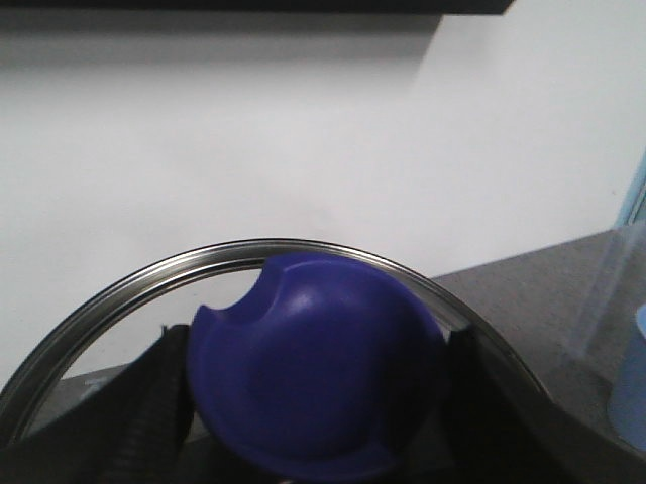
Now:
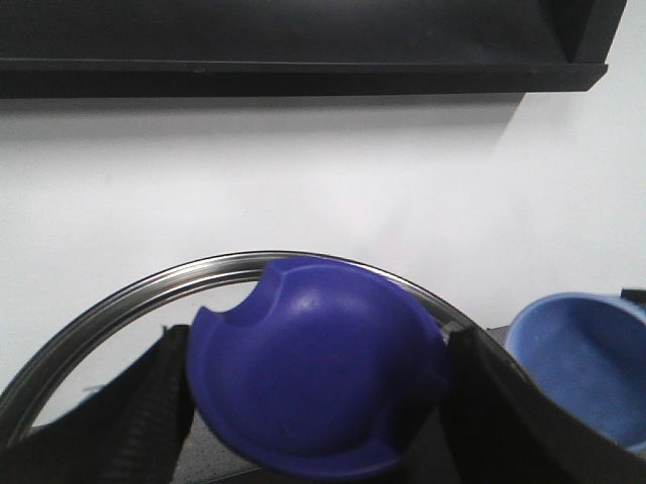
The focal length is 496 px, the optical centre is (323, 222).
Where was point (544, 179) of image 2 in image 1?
[464, 117]
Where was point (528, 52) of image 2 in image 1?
out of view
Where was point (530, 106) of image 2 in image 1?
[447, 33]
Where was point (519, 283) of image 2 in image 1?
[441, 227]
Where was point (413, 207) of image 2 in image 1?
[326, 149]
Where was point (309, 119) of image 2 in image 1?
[195, 47]
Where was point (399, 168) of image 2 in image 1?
[307, 106]
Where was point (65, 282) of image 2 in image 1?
out of view
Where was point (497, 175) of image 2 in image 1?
[414, 113]
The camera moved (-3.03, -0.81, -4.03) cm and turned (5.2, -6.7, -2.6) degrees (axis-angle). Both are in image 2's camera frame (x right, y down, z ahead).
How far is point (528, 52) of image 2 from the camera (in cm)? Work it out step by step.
In image 1: out of view, so can't triangulate
Estimated depth ≈ 38.0 cm
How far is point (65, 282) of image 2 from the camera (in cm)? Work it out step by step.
In image 1: out of view, so can't triangulate
Estimated depth ≈ 38.9 cm
